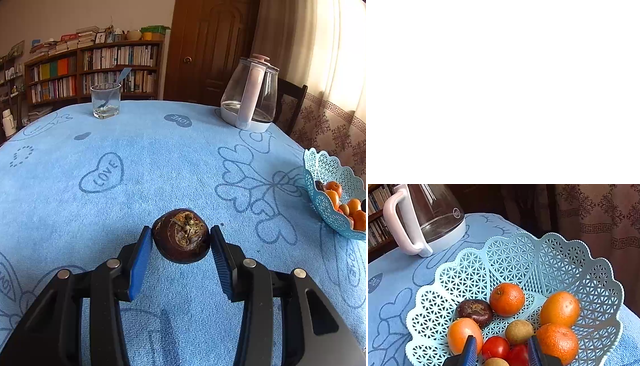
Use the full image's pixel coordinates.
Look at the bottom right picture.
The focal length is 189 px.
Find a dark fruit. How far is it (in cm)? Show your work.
Pixel: (475, 310)
Opposite edges: (456, 306), (493, 318)
Size in the image = sqrt((493 - 456)^2 + (318 - 306)^2) = 39 px
Actual size ≈ 4.4 cm
Distance = focal length * actual size / size in the image = 189 * 4.4 / 39 = 21.3 cm
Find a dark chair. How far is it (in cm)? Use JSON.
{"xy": [524, 185], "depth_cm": 96.0}
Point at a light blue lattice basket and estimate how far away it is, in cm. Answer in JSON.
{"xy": [564, 265], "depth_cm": 22.0}
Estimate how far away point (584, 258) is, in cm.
19.6
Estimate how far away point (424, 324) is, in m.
0.20
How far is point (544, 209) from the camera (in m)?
1.02
